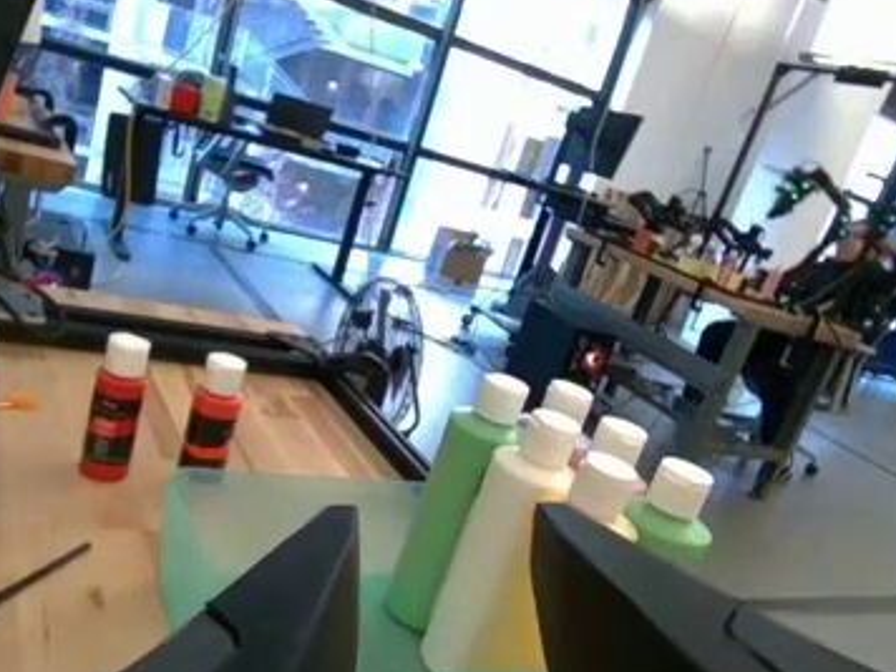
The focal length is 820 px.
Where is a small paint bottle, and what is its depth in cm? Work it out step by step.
Position in the image: (119, 383)
Edges: (102, 478), (130, 332)
Size in pixels = √((130 - 102)² + (478 - 332)²) = 149 px
Real size ≈ 10.2 cm
Distance from the camera = focal length · real size / size in pixels = 820 · 10.2 / 149 = 56.1 cm
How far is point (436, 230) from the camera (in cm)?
523.8
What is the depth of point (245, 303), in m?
3.832
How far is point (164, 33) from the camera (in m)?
4.330
